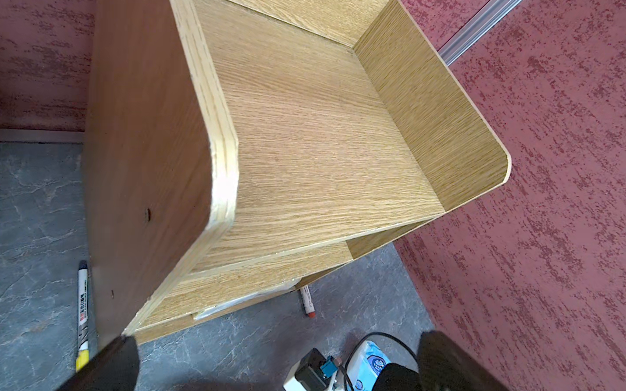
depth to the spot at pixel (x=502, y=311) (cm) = 72.9
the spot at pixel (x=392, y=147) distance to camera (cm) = 35.0
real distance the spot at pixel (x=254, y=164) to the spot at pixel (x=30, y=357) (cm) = 35.5
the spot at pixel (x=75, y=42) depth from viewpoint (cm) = 34.3
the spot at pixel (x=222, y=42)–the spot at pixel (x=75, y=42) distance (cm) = 25.4
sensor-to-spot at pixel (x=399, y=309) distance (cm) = 72.4
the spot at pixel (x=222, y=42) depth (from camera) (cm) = 25.0
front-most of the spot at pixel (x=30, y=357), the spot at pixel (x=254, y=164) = spot at pixel (x=254, y=164)
